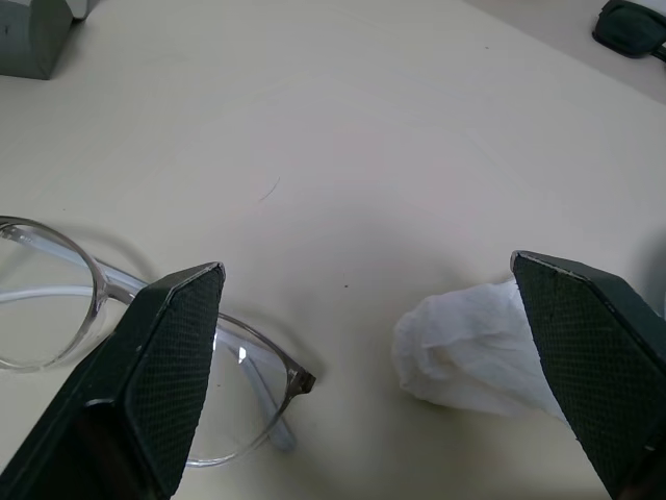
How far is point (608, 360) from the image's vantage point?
0.066 meters

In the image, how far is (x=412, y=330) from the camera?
0.493ft

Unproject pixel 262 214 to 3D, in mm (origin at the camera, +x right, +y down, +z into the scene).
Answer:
(-29, -16, 183)

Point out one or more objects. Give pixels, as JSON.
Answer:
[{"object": "crumpled white tissue", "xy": [468, 344]}]

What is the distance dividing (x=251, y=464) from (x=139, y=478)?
0.220 ft

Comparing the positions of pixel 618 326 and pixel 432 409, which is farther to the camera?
pixel 432 409

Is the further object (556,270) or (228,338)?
(228,338)

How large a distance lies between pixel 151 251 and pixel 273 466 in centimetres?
9.2

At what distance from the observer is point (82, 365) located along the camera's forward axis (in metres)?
0.061

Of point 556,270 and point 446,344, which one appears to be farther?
point 446,344

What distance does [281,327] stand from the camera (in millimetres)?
153

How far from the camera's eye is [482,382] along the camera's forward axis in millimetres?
144

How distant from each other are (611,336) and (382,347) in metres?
0.094

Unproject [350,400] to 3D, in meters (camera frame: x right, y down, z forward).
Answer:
(0.008, 0.052, 0.140)

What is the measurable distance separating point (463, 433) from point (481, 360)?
0.026 m

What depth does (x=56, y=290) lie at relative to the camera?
0.146 m

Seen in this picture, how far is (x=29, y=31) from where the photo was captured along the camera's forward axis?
0.642 ft

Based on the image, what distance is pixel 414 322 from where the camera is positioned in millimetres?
151
